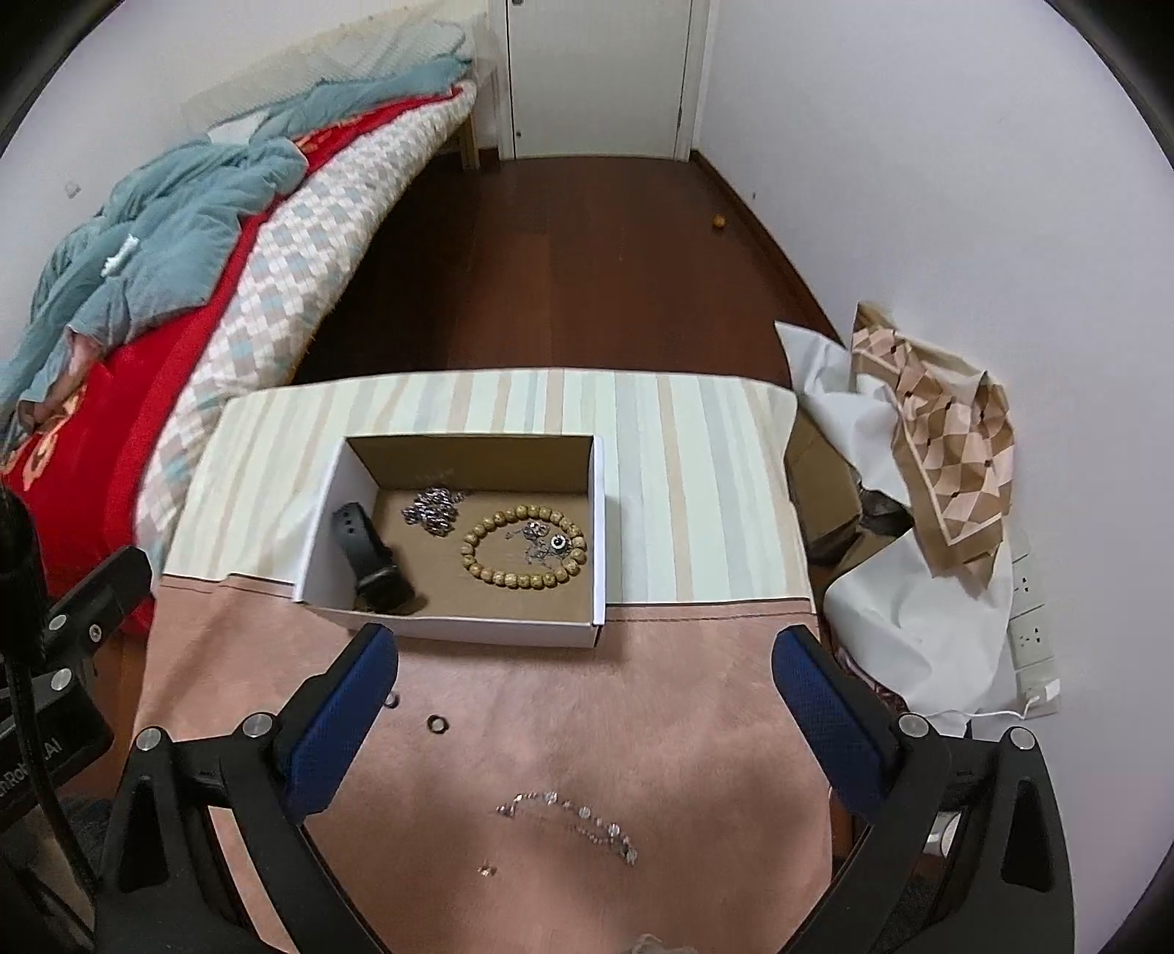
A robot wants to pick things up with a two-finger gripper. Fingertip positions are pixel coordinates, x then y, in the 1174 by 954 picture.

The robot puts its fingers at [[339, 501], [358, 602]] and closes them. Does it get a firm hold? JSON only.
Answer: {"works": false, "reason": "too_narrow"}

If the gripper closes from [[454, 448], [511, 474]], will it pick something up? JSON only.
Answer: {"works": false, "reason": "finger_hits_object"}

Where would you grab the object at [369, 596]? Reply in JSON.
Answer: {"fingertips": [[443, 649], [448, 609]]}

